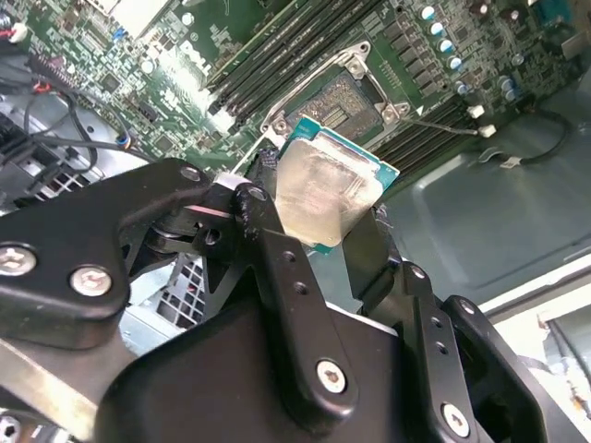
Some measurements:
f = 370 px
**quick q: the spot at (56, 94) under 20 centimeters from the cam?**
No

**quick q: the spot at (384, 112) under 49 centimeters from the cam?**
Yes

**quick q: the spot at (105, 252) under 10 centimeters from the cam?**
Yes

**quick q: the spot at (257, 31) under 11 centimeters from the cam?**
No

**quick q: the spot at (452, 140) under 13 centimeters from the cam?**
No

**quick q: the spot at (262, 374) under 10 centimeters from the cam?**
Yes

